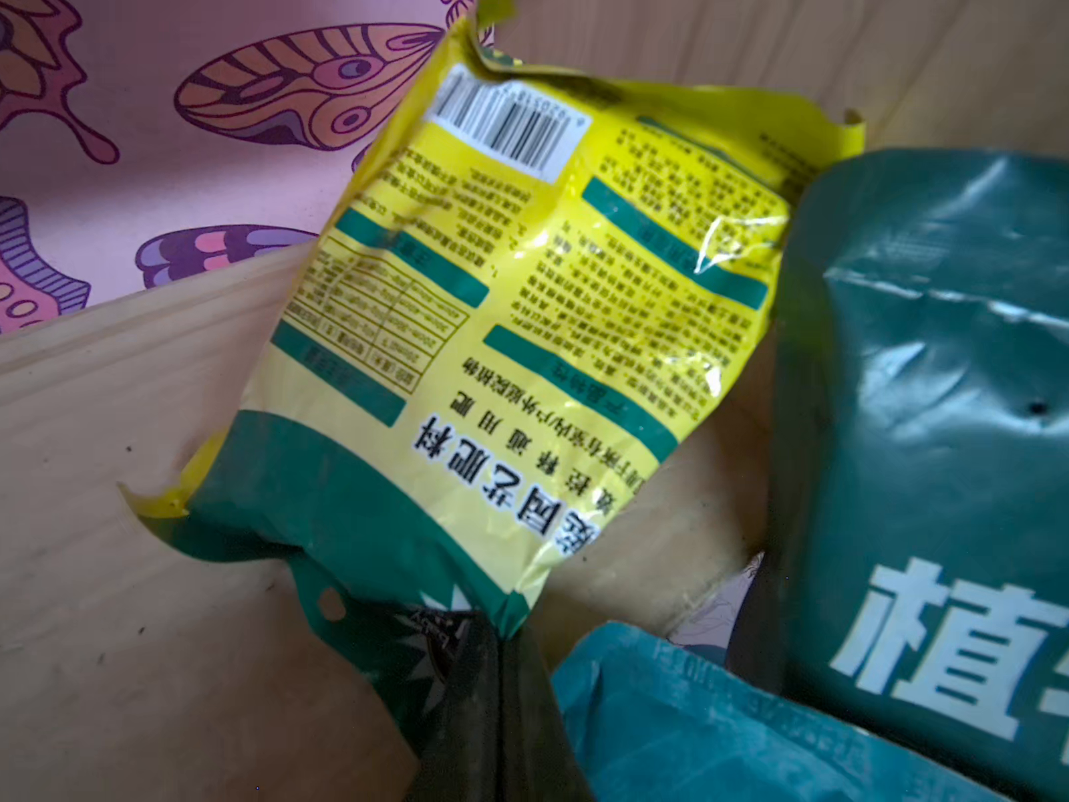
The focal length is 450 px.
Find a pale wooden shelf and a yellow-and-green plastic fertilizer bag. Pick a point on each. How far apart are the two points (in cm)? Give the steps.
Pale wooden shelf: pixel (55, 519), depth ≈ 11.7 cm
Yellow-and-green plastic fertilizer bag: pixel (490, 299), depth ≈ 8.6 cm
Gap across the image ≈ 12.3 cm
Depth gap = 11.7 - 8.6 = 3.1 cm
Total distance = √(gap across the image² + depth gap²) = √(12.3² + 3.1²) = 12.7 cm
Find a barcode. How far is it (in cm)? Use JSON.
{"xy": [506, 125], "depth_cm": 8.6}
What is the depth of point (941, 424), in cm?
7.5
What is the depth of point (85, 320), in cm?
15.4
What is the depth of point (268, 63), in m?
0.271
